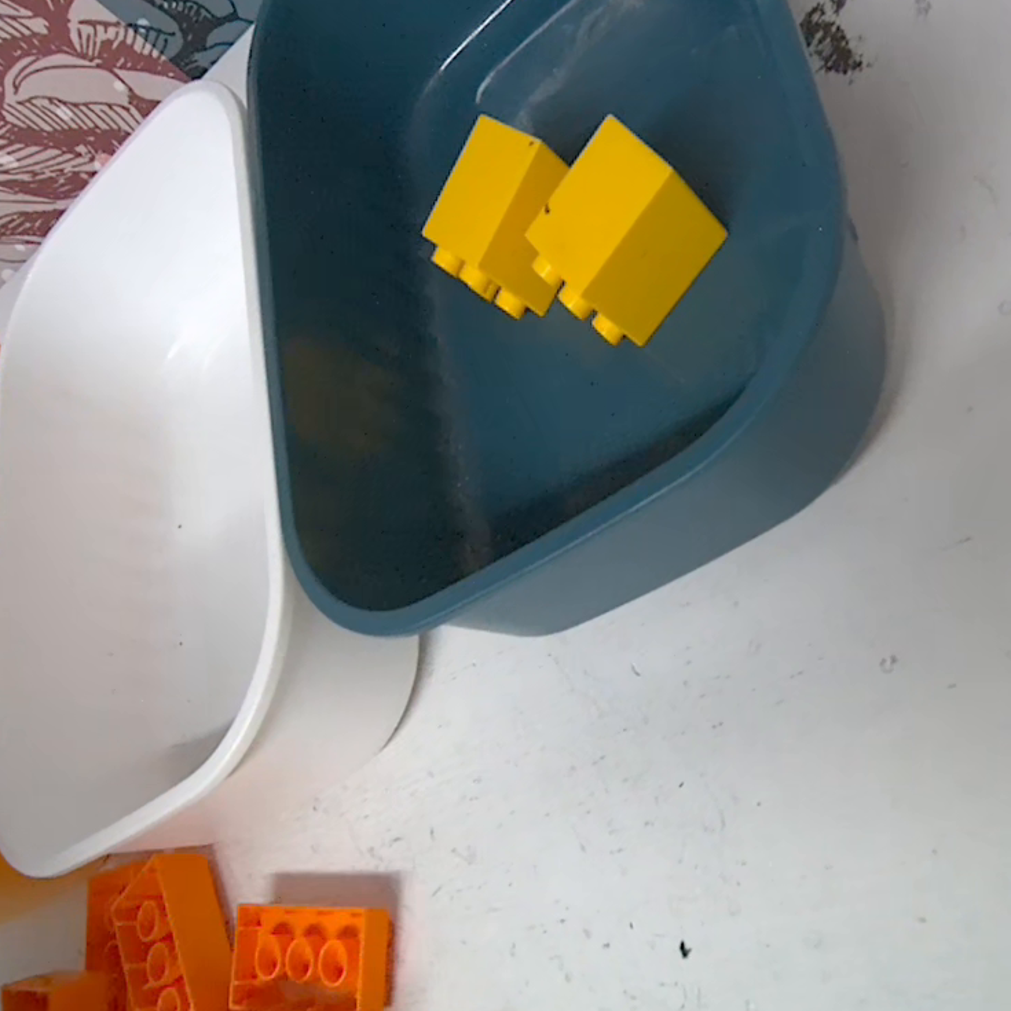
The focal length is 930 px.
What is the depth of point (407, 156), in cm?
34.0
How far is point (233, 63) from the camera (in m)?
0.45
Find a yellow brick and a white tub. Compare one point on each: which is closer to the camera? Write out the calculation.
Yellow brick: at (625, 235), depth ≈ 24.3 cm
White tub: at (185, 699), depth ≈ 37.1 cm
Depths: 24.3 < 37.1
Answer: yellow brick
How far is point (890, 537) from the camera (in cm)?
22.3
